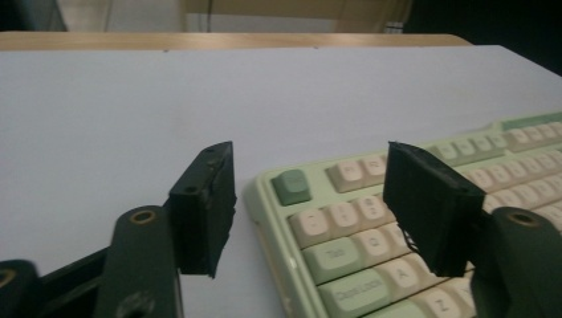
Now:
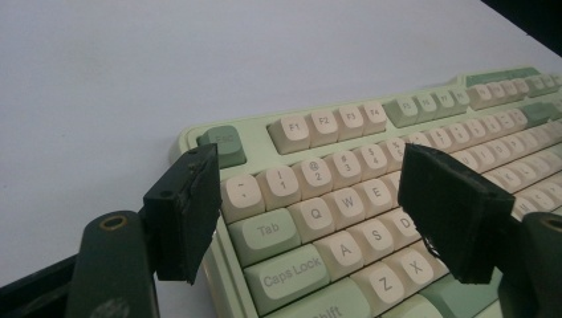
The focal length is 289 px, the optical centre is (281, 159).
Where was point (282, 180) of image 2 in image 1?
[343, 214]
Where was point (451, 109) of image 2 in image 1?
[489, 152]
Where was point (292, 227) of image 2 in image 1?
[354, 252]
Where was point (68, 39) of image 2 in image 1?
[160, 103]
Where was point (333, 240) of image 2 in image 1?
[390, 265]
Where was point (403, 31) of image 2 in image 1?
[435, 82]
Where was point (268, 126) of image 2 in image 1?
[328, 169]
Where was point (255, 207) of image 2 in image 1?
[323, 235]
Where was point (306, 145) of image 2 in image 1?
[360, 185]
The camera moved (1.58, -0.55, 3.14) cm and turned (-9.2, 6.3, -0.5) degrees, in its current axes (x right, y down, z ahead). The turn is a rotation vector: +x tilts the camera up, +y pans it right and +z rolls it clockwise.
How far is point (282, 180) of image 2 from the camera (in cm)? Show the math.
In image 1: (343, 214)
Lens distortion: small
Corrected for the turn = (343, 214) rotated by (9.2, -6.3, 0.5) degrees = (309, 167)
Parallax in x = 309 − 282 = 27 px
Pixels from centre = 309 − 281 = 28 px
Depth = (focal length × move right − pixels from centre × move ahead) ÷ parallax = (289 × 1.58 − 28 × 3.14) ÷ 27 = (456.62 − 87.92) ÷ 27 = 368.7 ÷ 27 = 13.7 cm
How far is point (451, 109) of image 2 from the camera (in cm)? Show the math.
In image 1: (489, 152)
Lens distortion: small
Corrected for the turn = (489, 152) rotated by (9.2, -6.3, 0.5) degrees = (447, 109)
Parallax in x = 447 − 451 = -4 px, too small to triangulate
Depth by eye ≈ 20.2 cm
